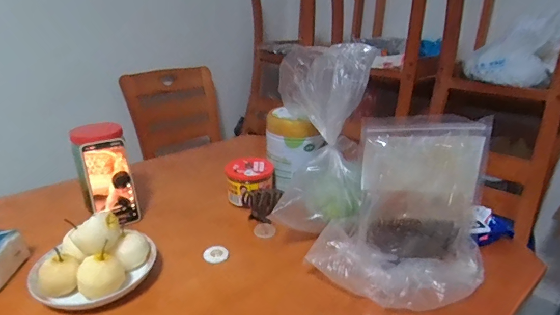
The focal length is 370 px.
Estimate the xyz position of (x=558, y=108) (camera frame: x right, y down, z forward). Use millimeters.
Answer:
(749, -132, 983)

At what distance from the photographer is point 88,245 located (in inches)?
20.17

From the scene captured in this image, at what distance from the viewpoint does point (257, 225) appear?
691mm

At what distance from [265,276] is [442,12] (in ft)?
3.535

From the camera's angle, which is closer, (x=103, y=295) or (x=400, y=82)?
(x=103, y=295)

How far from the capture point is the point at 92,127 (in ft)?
2.271

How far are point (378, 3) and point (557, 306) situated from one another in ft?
4.588

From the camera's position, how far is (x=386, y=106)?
4.575 ft

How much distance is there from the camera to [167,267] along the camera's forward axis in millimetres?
589

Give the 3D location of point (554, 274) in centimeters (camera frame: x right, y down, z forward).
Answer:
(102.7, 43.8, 137.1)

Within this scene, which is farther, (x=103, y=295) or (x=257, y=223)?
(x=257, y=223)

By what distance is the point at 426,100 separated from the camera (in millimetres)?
1332

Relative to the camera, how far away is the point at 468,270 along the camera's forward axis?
56.4 cm

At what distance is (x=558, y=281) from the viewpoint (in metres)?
1.377

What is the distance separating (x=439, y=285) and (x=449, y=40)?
0.921 m

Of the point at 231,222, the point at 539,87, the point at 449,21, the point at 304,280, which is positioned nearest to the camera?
the point at 304,280

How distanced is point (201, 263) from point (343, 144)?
32.4cm

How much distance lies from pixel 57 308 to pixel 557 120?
1256 mm

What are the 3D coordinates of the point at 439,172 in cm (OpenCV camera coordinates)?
(24.3, 2.3, 55.8)

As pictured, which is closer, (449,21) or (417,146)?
(417,146)

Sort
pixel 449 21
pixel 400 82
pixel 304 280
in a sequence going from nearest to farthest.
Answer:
pixel 304 280, pixel 449 21, pixel 400 82

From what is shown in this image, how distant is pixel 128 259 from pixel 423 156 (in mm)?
469

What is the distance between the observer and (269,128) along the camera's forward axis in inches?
30.33
